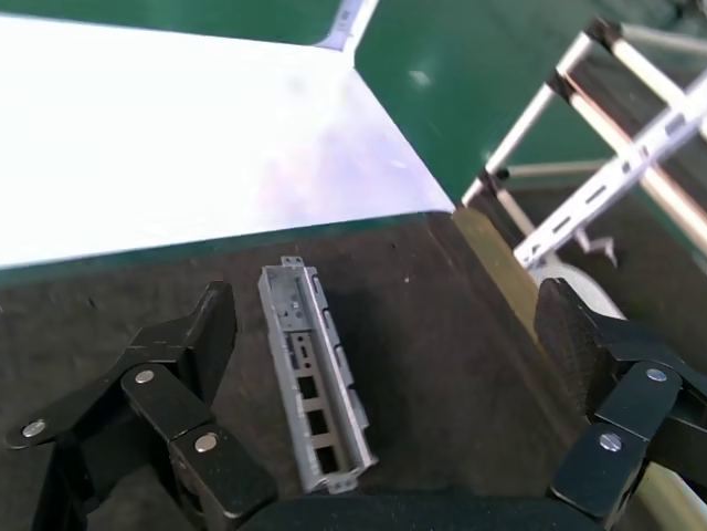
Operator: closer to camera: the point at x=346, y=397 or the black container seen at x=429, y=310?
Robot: point at x=346, y=397
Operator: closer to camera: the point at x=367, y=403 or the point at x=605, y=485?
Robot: point at x=605, y=485
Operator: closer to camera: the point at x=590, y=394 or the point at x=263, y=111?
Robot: point at x=590, y=394
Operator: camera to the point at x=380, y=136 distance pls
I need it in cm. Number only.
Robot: 62.1
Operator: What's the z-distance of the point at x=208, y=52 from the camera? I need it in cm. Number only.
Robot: 56.0
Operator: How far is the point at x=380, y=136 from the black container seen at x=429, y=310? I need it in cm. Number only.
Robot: 35.0
